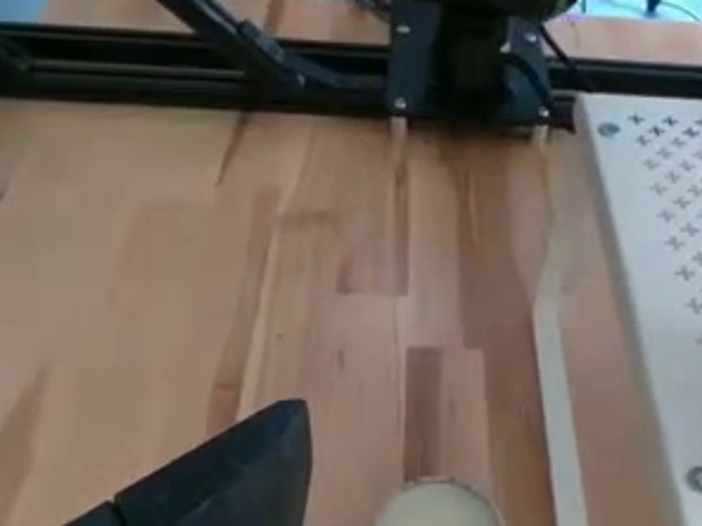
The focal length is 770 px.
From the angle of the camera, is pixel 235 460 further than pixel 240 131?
No

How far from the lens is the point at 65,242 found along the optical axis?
509 mm

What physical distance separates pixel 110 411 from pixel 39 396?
0.039m

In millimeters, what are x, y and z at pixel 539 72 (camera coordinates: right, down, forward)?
(146, -147, 585)

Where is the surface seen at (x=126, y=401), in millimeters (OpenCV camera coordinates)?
(-115, 73, 423)

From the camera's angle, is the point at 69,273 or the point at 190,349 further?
the point at 69,273

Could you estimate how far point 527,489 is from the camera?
0.377 meters

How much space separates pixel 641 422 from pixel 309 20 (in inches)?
21.55

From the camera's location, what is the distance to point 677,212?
0.962 feet

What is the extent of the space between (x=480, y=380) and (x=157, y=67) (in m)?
0.366

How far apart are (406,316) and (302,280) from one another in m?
0.069

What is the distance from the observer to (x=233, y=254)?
0.499 meters

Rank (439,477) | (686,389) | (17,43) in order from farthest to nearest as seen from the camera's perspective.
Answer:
(17,43), (439,477), (686,389)

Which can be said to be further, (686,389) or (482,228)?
(482,228)

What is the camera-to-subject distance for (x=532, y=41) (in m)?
0.599

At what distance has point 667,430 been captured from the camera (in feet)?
0.730

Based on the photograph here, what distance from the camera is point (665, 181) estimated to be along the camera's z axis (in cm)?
30.6

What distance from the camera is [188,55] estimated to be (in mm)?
630

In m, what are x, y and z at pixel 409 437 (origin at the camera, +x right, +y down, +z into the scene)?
(0.032, 0.092, 0.401)

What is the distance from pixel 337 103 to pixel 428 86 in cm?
6.9

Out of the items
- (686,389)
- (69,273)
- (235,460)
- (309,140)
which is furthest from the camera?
(309,140)

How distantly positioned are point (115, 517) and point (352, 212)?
0.458 metres

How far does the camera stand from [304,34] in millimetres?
683
